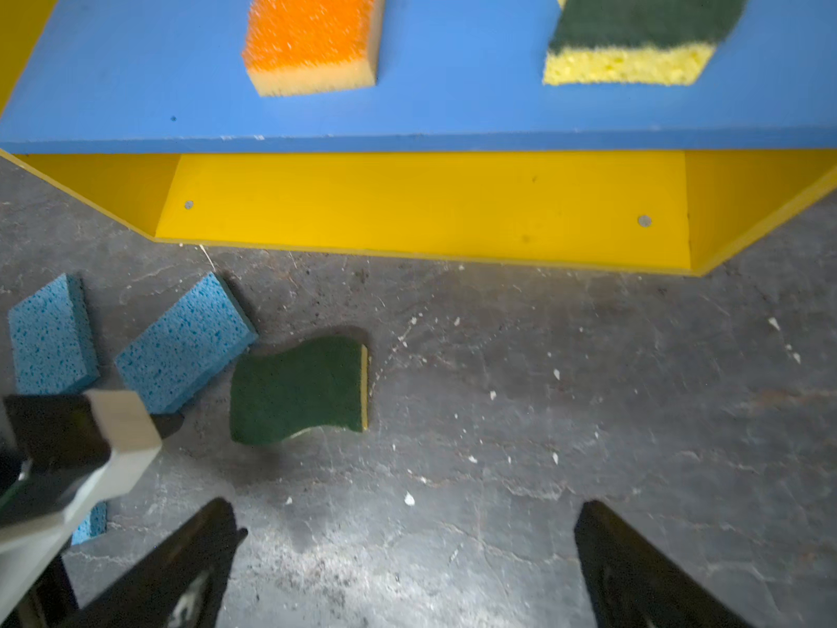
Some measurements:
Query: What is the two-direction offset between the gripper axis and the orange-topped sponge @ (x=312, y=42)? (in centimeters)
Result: 5.2 centimeters left; 12.4 centimeters up
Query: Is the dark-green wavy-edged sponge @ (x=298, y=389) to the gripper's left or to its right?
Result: Left
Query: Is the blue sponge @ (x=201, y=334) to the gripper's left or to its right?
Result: Left
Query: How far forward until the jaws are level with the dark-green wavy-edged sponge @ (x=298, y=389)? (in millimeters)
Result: 161 millimeters
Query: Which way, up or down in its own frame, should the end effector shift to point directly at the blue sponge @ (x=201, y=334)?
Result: Down
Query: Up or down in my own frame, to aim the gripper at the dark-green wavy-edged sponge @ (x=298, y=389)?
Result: Down
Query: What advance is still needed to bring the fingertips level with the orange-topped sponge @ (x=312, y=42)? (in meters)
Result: 0.157 meters
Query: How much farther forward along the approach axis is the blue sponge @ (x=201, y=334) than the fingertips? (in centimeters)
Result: 21.1 centimeters
